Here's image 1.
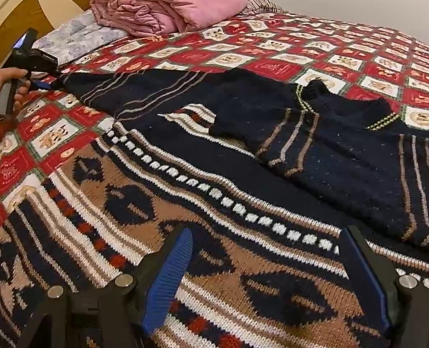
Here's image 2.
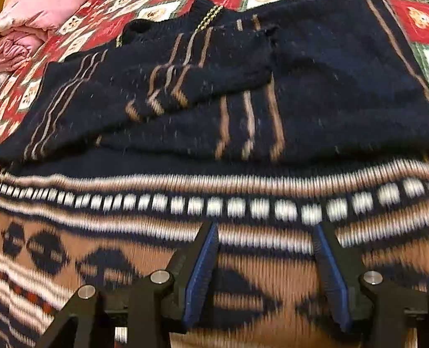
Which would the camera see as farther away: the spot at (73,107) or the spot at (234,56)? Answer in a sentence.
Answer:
That's the spot at (73,107).
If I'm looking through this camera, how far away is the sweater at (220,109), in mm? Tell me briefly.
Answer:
About 175 mm.
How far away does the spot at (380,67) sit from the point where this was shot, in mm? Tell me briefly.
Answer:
132 mm from the camera.
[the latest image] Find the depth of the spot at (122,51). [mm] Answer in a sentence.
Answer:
The camera is 267 mm from the spot at (122,51).
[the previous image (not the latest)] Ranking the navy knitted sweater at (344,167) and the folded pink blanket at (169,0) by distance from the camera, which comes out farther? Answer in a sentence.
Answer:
My answer is the folded pink blanket.
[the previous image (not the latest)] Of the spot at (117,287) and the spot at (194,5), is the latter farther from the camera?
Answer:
Yes.
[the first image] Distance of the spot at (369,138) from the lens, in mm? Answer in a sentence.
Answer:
It's roughly 259 mm from the lens.
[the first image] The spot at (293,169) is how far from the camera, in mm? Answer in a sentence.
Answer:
Its depth is about 228 mm.
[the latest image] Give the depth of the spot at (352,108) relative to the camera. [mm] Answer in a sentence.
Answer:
It's roughly 124 mm from the lens.
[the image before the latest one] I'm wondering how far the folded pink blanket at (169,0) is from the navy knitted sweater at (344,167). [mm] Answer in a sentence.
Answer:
It's about 779 mm.
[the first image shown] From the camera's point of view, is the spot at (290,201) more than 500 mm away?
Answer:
No.
